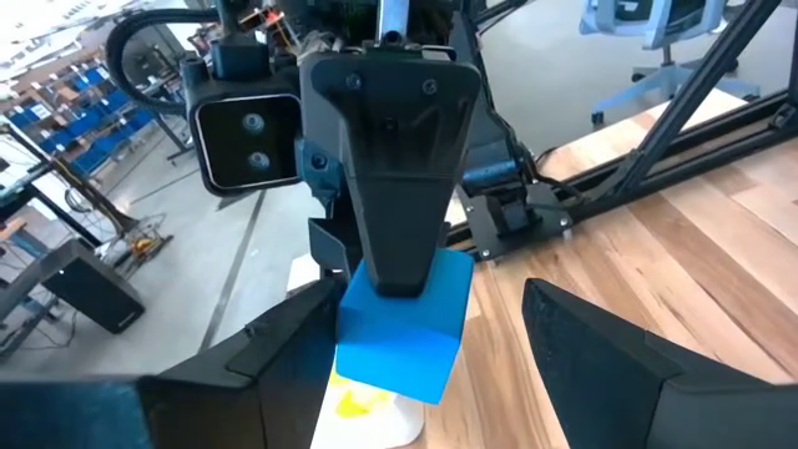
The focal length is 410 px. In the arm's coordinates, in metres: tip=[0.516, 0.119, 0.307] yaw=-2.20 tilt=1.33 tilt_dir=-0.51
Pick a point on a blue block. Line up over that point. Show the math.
Blue block: pixel (402, 327)
Where the gripper would land: (440, 300)
Gap right in the picture ≈ -0.011 m
Gap up in the picture ≈ -0.007 m
Picture right, in the arm's axes = (cos(yaw), sin(yaw)) = (cos(-2.20), sin(-2.20)) = (-0.589, -0.808)
Picture up, in the arm's axes = (-sin(yaw), cos(yaw)) = (0.808, -0.589)
Move = gap right * picture right + gap up * picture up = -0.011 * (-0.589, -0.808) + (-0.007) * (0.808, -0.589) = (0.001, 0.013) m
Target = tip + move = (0.516, 0.119) + (0.001, 0.013) = (0.517, 0.132) m
Distance to move = sqrt(0.001^2 + 0.013^2) = 0.013 m
Lined up to begin with (within 0.02 m)? 0.013 < 0.02, so yes
